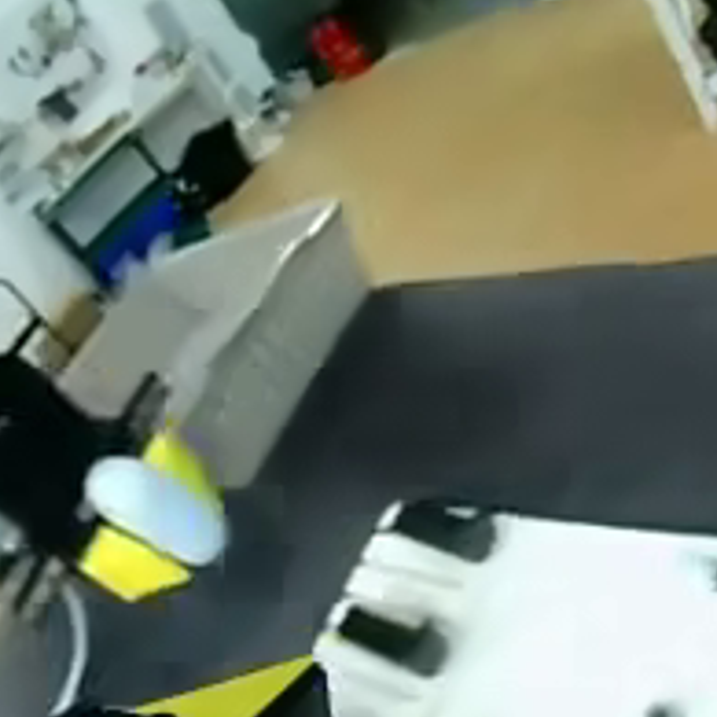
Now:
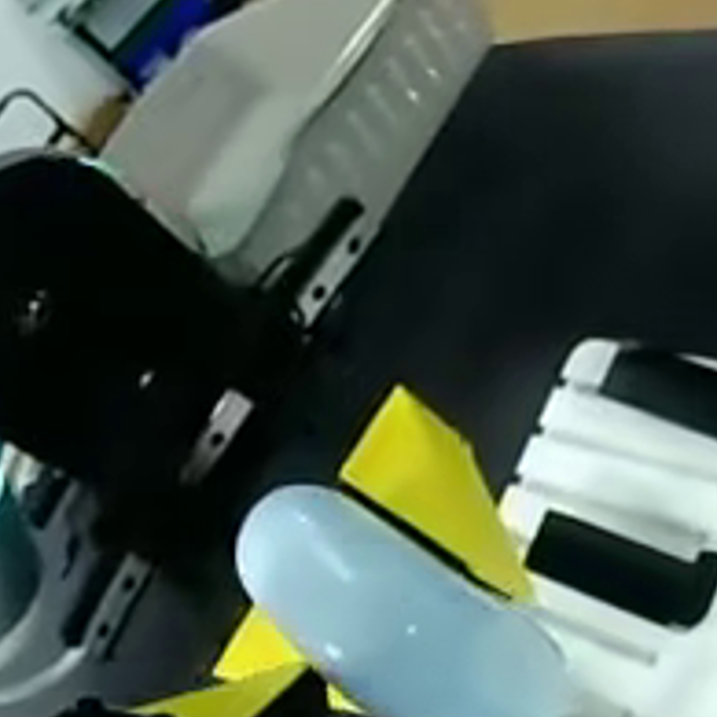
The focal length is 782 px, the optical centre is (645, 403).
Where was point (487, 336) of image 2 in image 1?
[340, 504]
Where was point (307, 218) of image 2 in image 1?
[226, 425]
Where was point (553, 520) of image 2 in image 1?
[354, 613]
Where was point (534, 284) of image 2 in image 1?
[373, 468]
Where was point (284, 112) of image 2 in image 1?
[213, 338]
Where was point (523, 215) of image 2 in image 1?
[373, 419]
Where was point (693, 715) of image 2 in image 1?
out of view
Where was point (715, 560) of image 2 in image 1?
[441, 636]
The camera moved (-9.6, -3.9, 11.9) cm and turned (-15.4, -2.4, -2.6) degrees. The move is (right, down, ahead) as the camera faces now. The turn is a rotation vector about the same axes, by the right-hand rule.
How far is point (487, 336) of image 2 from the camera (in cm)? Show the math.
In image 1: (340, 504)
Lens distortion: too large to triangulate
Estimated depth ≈ 32.4 cm
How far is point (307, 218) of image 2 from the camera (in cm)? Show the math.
In image 1: (226, 425)
Lens distortion: too large to triangulate
Estimated depth ≈ 35.6 cm
